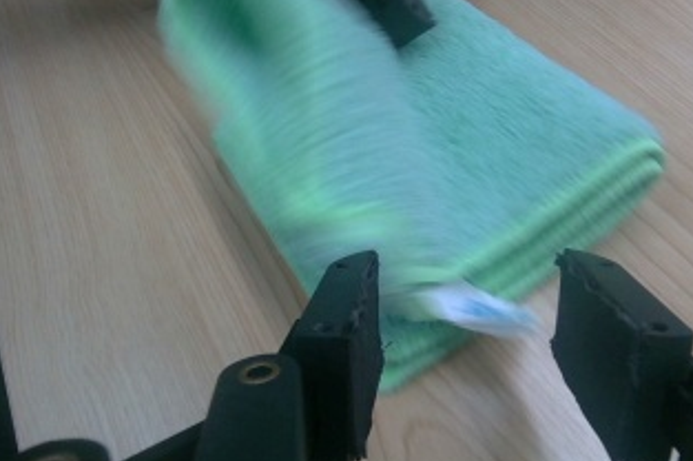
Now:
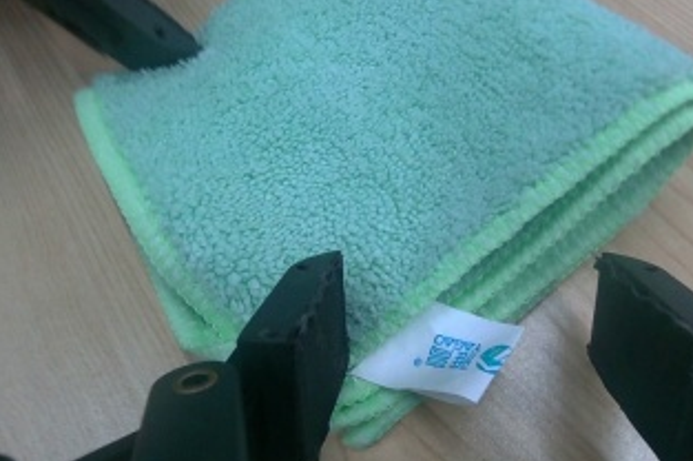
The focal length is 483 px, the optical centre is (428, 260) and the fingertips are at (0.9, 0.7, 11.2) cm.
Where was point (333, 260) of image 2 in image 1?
[369, 259]
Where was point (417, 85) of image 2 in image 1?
[452, 127]
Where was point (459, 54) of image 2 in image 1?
[486, 107]
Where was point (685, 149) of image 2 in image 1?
[643, 191]
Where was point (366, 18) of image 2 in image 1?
[415, 79]
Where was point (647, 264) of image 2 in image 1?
[604, 260]
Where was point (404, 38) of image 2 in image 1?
[443, 94]
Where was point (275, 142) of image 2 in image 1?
[345, 160]
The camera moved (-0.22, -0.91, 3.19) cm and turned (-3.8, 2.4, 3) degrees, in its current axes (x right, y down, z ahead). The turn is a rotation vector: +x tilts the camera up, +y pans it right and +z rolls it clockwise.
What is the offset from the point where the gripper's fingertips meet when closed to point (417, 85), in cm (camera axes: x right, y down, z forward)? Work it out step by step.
Match in image 1: (452, 127)
Lens distortion: small
Corrected for the turn = (452, 127) rotated by (3.8, -2.4, -3) degrees = (424, 91)
Disparity in x = 424 − 417 = 7 px, too small to triangulate
Depth ≈ 10.4 cm
Right of the camera = (x − centre x) × depth / focal length = (417 − 428) × 10.4 / 483 = -0.2 cm
Down from the camera = (y − centre y) × depth / focal length = (85 − 260) × 10.4 / 483 = -3.8 cm
From the fingertips = (right, down, depth) − fingertips = (-0.2, -3.8, 10.4) − (0.9, 0.7, 11.2) = (-1.1, -4.5, -0.8) cm
Would closing now pinch that exact spot? no
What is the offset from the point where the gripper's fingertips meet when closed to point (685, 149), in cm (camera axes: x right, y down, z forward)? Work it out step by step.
Match in image 1: (643, 191)
Lens distortion: small
Corrected for the turn = (643, 191) rotated by (3.8, -2.4, -3) degrees = (617, 149)
Disparity in x = 617 − 685 = -68 px
Pixels from centre = 617 − 428 = 189 px
Depth = (focal length × move right − pixels from centre × move ahead) / disparity = (483 × (-0.22) − 189 × 3.19) / (-68) = (-106.26 − 602.91) / (-68) = -709.17 / (-68) = 10.4 cm
Right of the camera = (x − centre x) × depth / focal length = (685 − 428) × 10.4 / 483 = 5.5 cm
Down from the camera = (y − centre y) × depth / focal length = (149 − 260) × 10.4 / 483 = -2.4 cm
From the fingertips = (right, down, depth) − fingertips = (5.5, -2.4, 10.4) − (0.9, 0.7, 11.2) = (4.6, -3.1, -0.8) cm
Would closing now pinch that exact spot? no
